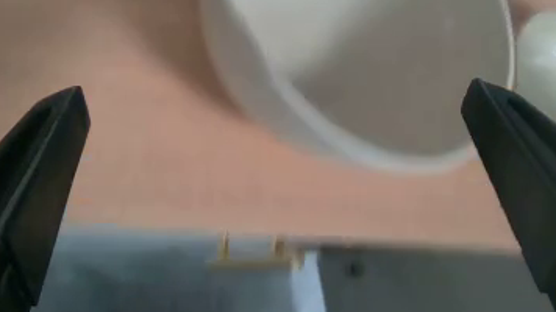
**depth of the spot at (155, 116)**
20.9 centimeters.

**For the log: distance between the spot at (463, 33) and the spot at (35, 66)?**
19.0 centimeters.

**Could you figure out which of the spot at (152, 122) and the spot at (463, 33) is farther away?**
The spot at (463, 33).

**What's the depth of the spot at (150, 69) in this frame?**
21.3 centimeters.

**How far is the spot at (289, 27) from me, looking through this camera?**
24.5 centimeters.

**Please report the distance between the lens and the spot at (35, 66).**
18.7 centimeters.

